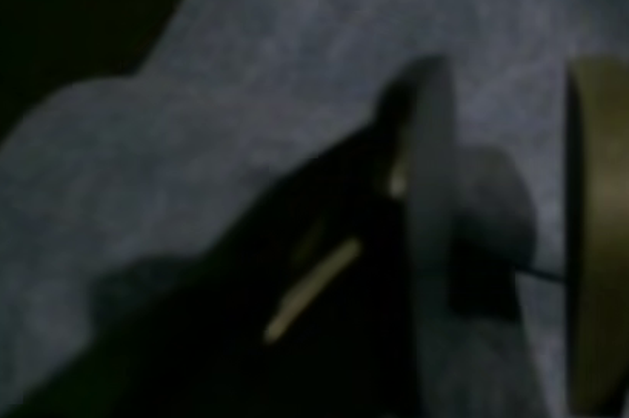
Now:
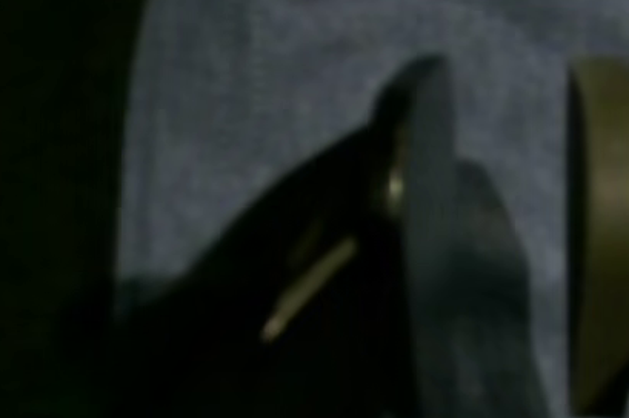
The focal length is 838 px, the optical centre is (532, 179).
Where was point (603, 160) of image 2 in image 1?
on the gripper
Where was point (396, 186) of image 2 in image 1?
on the gripper
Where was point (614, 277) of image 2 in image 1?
on the gripper
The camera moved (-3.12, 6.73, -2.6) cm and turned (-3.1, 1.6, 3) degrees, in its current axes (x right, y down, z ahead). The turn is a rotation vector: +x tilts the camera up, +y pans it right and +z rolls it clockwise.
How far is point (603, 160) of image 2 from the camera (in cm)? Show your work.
Same point in image 1: it moves with the camera, so can't triangulate
Depth by eye ≈ 8.9 cm
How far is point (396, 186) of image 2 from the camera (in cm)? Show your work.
Same point in image 1: it moves with the camera, so can't triangulate
Depth by eye ≈ 8.9 cm
